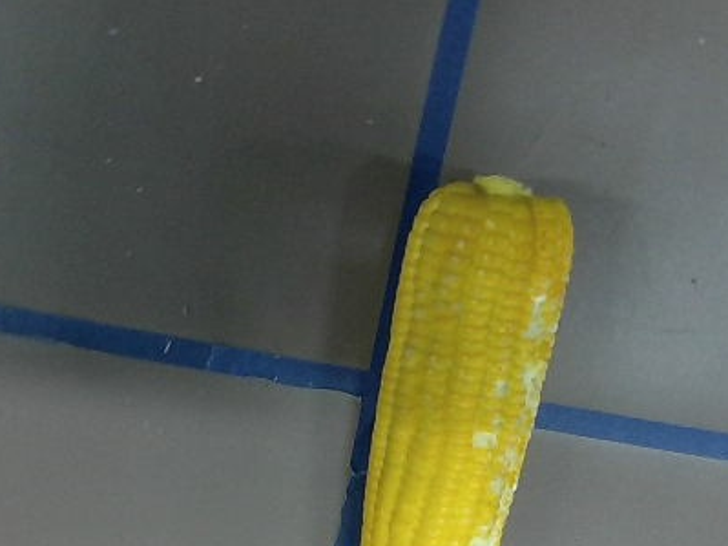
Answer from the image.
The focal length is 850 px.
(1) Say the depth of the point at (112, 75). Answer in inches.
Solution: It's roughly 10.7 in from the lens.
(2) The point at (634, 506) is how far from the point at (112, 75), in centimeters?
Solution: ~23.0 cm
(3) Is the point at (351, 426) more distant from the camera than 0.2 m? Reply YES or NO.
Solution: YES.
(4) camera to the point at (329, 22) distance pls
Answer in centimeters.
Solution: About 27.1 cm.
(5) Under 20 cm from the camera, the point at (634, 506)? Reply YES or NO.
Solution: NO.
